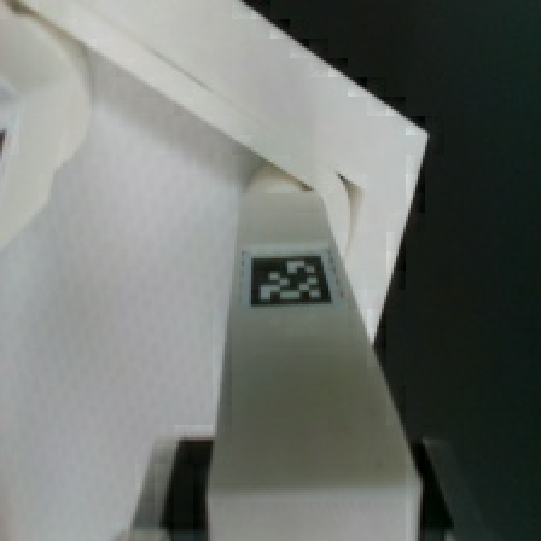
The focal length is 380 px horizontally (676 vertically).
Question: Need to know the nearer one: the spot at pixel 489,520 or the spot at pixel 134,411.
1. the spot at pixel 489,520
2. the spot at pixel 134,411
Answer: 2. the spot at pixel 134,411

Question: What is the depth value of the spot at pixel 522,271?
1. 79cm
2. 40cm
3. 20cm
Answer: 3. 20cm

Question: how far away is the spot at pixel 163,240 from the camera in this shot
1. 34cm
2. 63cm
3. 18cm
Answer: 3. 18cm

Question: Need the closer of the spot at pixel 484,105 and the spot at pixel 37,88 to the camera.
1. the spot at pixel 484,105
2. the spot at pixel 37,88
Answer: 2. the spot at pixel 37,88

